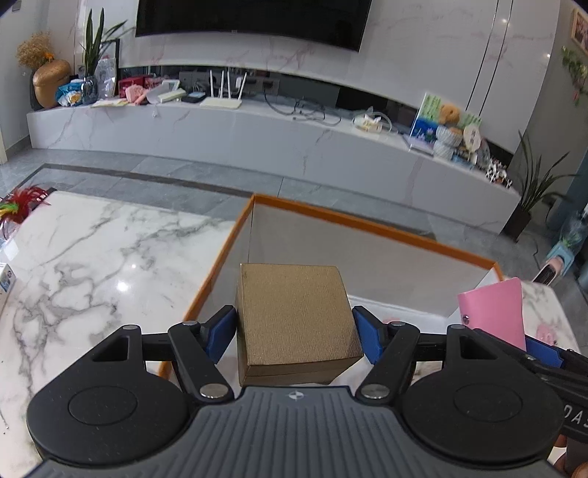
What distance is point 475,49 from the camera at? 0.949m.
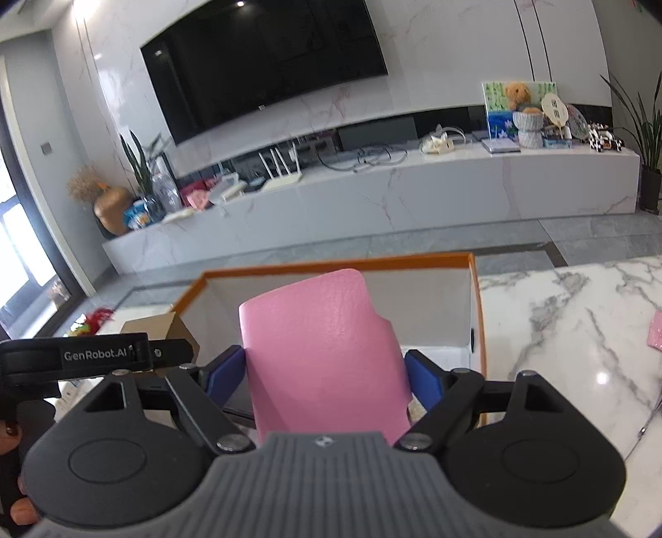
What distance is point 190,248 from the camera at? 1.727m.
